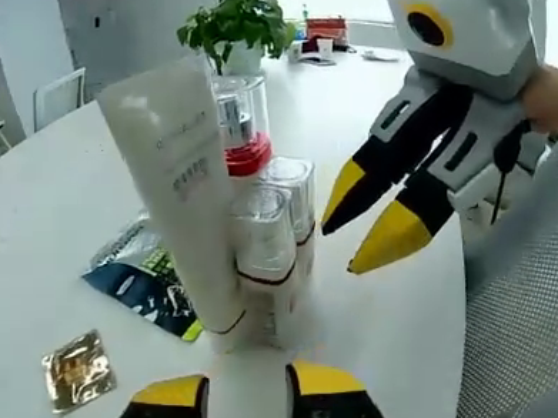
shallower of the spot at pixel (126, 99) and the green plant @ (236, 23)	the spot at pixel (126, 99)
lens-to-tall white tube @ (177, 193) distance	11.6 cm
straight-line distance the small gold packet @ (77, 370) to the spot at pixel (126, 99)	21.8 cm
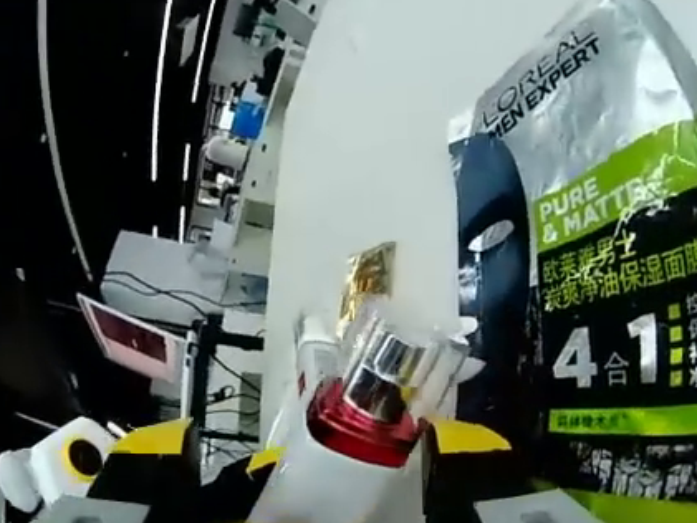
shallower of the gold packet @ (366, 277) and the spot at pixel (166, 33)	the gold packet @ (366, 277)
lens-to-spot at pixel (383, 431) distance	9.6 cm
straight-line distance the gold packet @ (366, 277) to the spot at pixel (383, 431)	14.3 cm
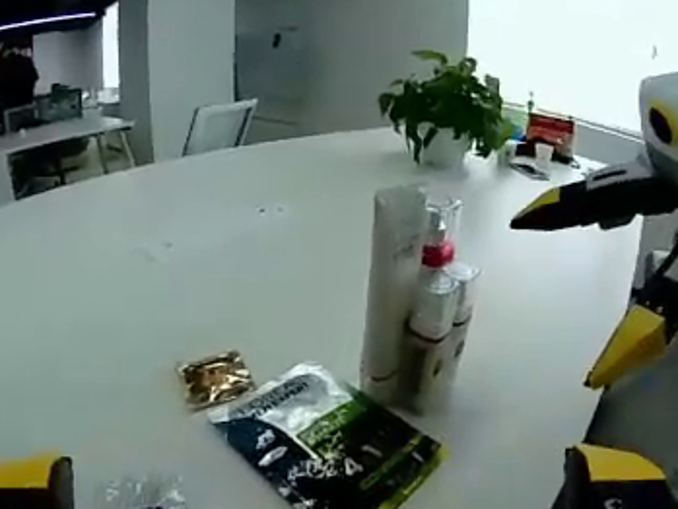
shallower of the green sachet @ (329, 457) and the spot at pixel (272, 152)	the green sachet @ (329, 457)
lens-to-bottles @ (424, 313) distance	28.6 cm
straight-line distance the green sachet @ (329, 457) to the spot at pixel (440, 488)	8.6 cm
